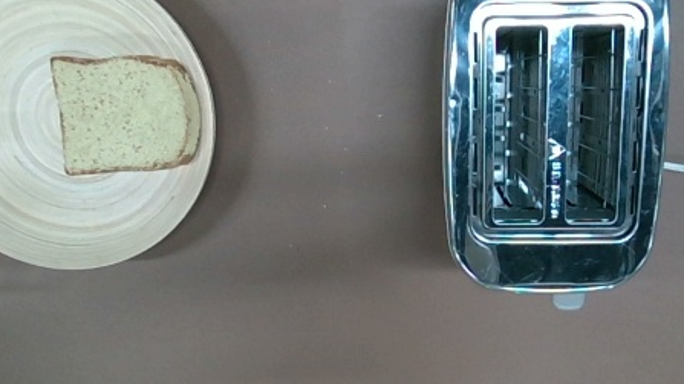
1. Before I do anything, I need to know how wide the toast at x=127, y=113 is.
0.14 metres
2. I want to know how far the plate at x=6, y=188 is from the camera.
0.61 metres
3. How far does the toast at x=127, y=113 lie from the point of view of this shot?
0.57 metres
